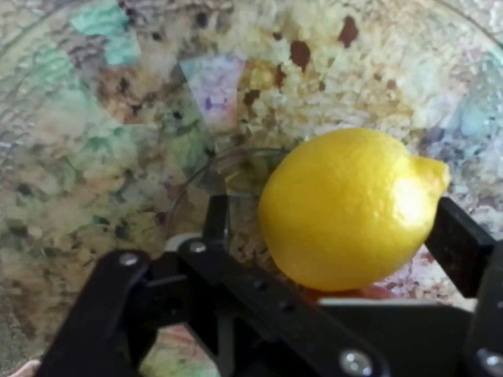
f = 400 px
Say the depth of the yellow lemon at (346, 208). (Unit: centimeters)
13.4 cm
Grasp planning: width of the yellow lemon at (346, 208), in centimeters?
6.0 cm
